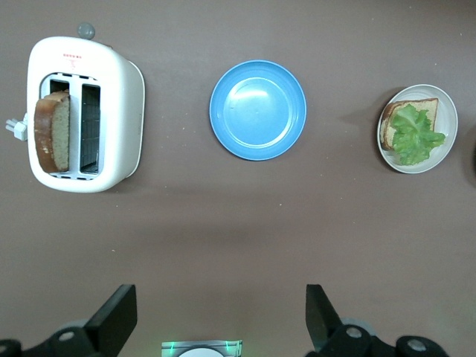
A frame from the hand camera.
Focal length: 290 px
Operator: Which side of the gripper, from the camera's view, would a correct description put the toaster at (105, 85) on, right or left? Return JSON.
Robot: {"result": "left"}
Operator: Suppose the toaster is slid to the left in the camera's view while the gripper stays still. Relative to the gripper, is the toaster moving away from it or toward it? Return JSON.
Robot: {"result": "away from it"}
